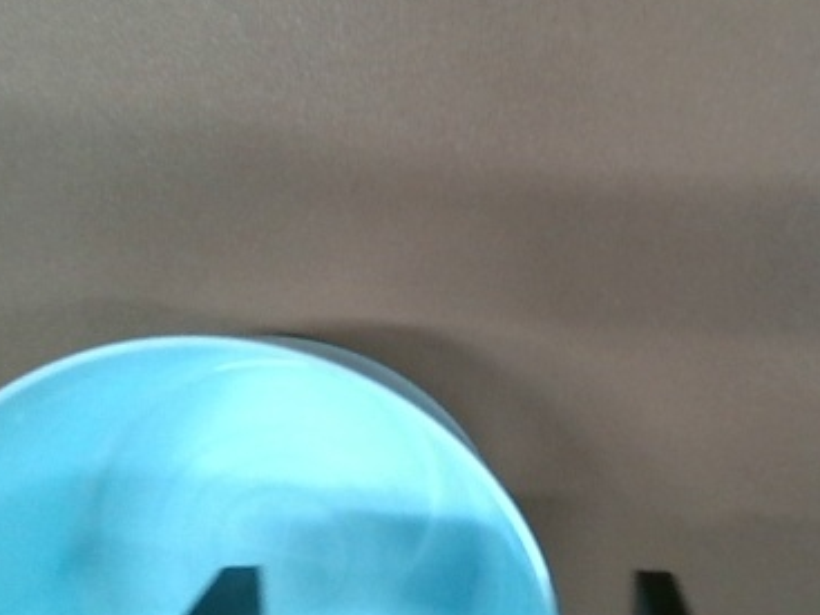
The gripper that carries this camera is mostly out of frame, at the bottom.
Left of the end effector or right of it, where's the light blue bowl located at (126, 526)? left
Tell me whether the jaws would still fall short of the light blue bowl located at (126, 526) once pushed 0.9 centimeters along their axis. yes
